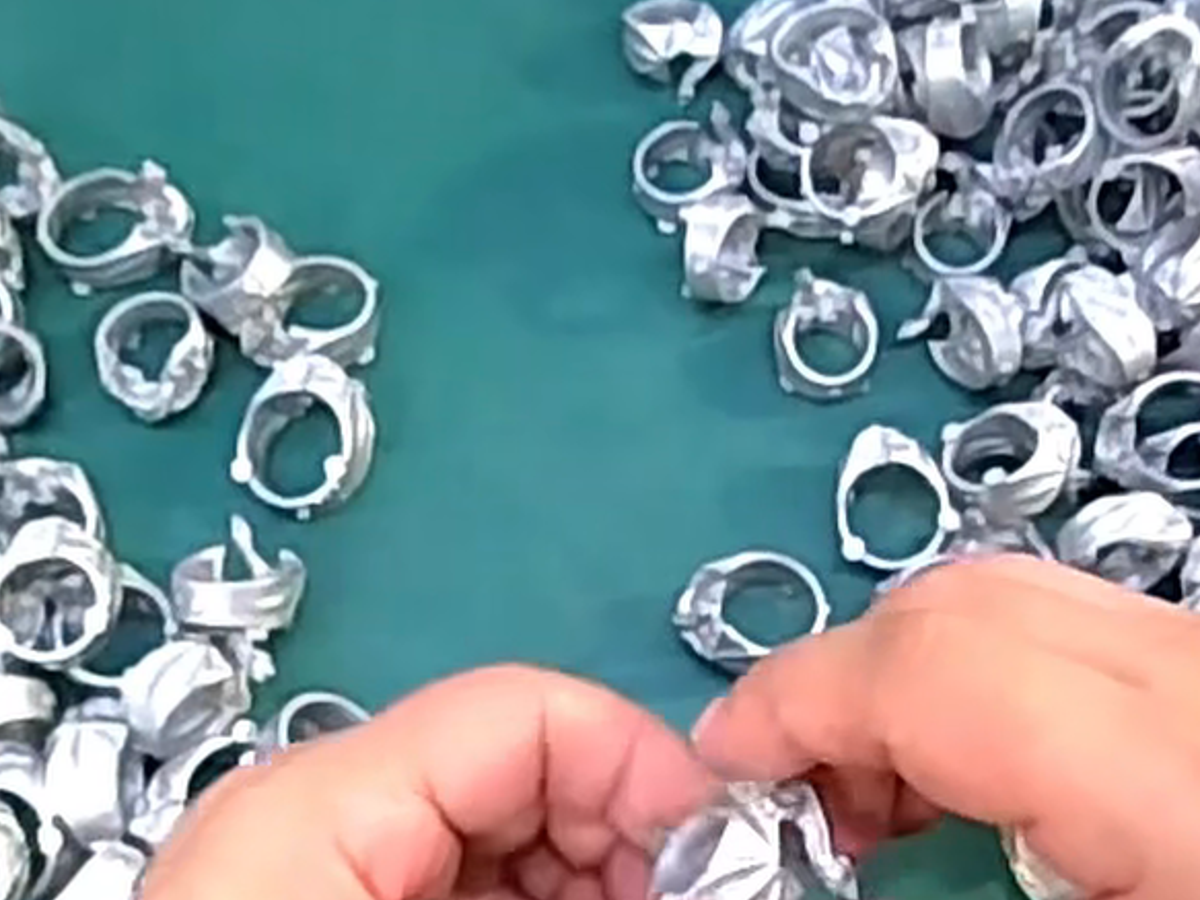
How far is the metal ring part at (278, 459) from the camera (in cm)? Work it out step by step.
Opposite edges: (302, 351), (302, 522)
Actual size ≈ 3.6 cm
Size in pixels = 522 - 351 = 171 px
Focal length ≈ 1590 px
Distance from the camera = focal length × actual size / size in pixels = 1590 × 3.6 / 171 = 33.5 cm
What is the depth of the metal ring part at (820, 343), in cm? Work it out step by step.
Opposite edges: (823, 278), (823, 399)
Actual size ≈ 2.7 cm
Size in pixels = 399 - 278 = 121 px
Distance from the camera = focal length × actual size / size in pixels = 1590 × 2.7 / 121 = 35.5 cm
